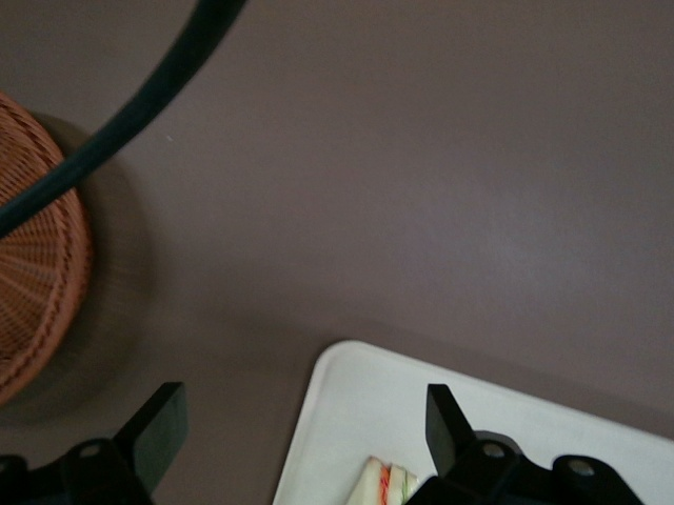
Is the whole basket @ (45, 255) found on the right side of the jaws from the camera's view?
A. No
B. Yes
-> A
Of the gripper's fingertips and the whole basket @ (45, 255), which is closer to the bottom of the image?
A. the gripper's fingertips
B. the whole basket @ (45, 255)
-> A
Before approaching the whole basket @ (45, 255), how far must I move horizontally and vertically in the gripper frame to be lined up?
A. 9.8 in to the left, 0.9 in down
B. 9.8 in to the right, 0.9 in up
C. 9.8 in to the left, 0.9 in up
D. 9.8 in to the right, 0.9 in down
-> C
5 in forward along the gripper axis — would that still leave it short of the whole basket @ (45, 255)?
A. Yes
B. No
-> A
